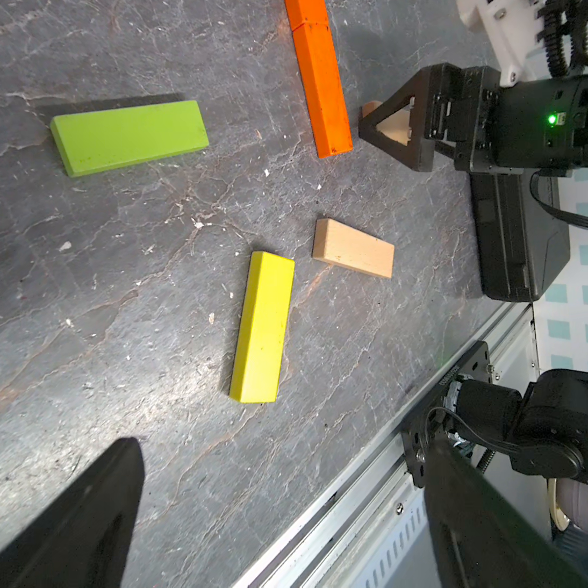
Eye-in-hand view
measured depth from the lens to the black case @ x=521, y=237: 43.4 centimeters.
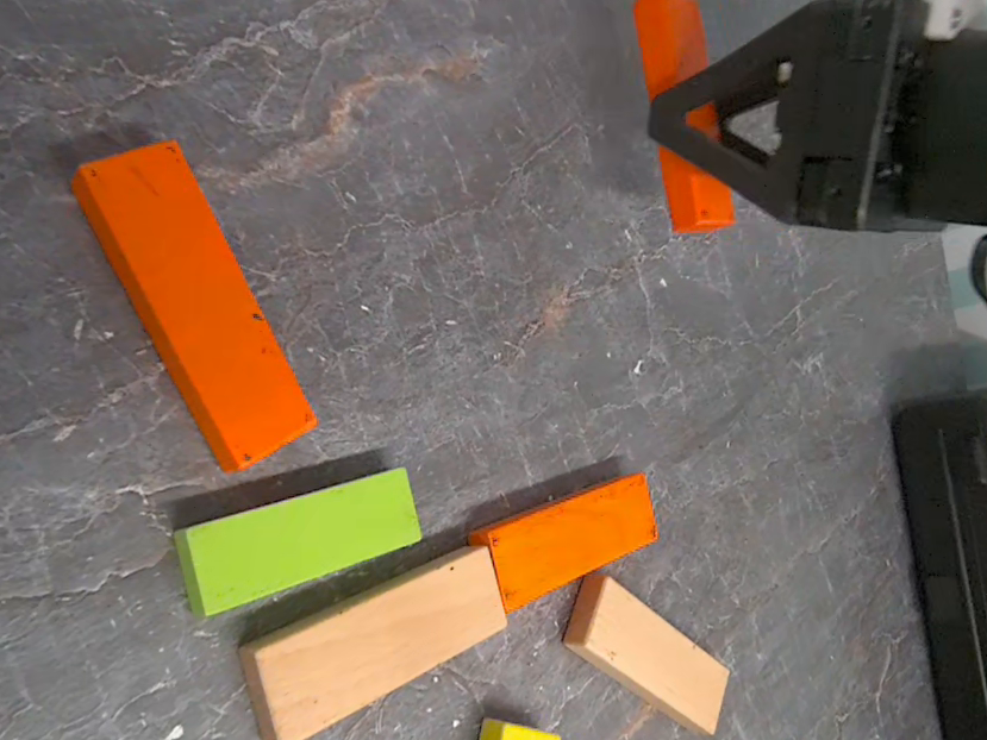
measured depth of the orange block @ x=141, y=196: 22.5 centimeters.
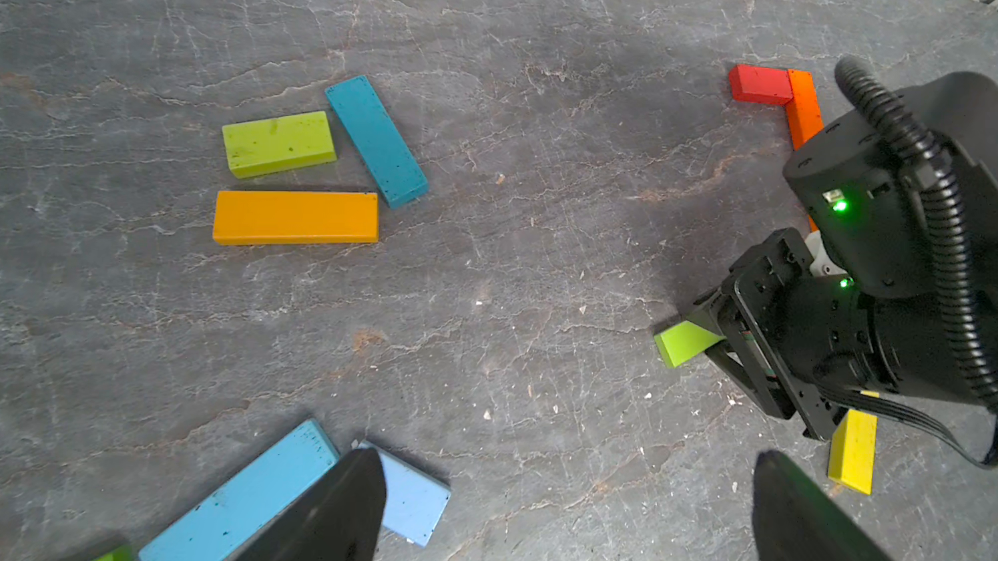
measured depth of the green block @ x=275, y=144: 28.7 centimeters.
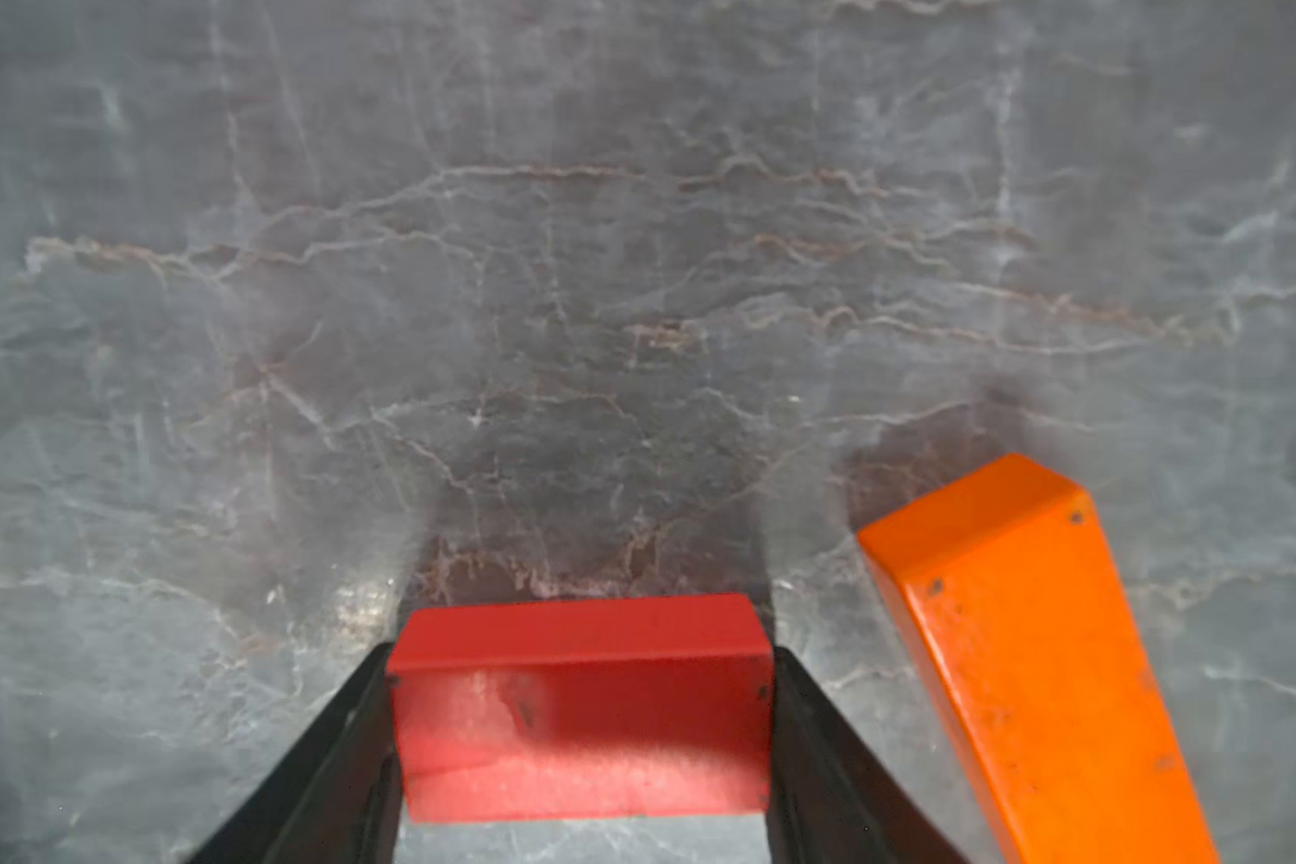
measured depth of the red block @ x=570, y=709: 8.3 centimeters.
